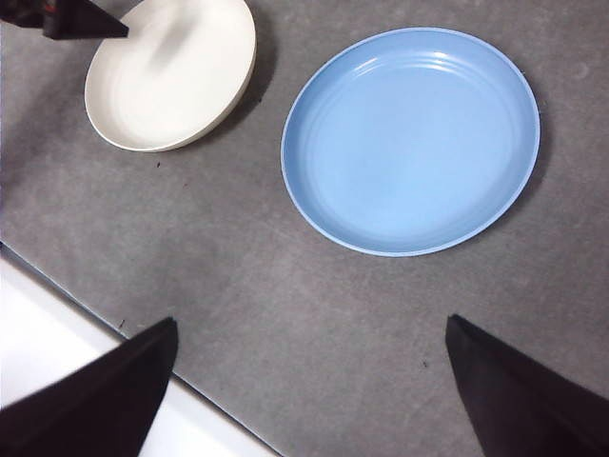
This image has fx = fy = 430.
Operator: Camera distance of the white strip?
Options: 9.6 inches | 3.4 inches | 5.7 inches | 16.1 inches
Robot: 16.1 inches
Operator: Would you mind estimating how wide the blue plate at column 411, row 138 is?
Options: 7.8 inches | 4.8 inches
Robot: 7.8 inches
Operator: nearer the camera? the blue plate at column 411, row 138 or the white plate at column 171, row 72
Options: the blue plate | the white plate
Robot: the blue plate
